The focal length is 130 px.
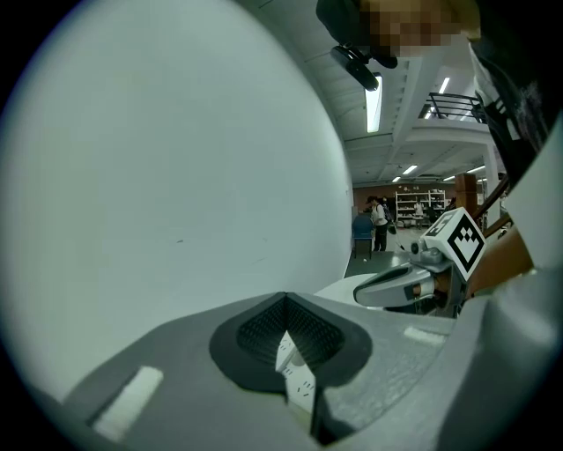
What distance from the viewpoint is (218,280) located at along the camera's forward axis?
0.715 feet

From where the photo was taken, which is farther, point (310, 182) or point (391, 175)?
point (391, 175)

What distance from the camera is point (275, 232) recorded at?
14.55 inches

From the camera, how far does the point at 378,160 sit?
3.079 m

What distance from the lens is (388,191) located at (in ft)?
13.032

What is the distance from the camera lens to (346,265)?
75.43 inches

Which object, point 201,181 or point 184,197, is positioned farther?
point 201,181

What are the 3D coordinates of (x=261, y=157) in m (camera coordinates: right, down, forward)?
(-0.053, -0.178, 0.322)

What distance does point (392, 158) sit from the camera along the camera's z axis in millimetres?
2680

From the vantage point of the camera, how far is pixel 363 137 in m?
2.148

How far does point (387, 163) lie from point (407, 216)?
2299mm

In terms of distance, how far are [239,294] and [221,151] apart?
29.1 cm

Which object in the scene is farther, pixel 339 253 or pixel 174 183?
pixel 339 253

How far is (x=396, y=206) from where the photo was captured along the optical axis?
393.5cm

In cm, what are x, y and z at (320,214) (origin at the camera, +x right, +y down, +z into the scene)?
(22.1, -6.3, 73.8)

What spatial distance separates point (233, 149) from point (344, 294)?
0.499 metres

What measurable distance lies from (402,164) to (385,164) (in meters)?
0.597
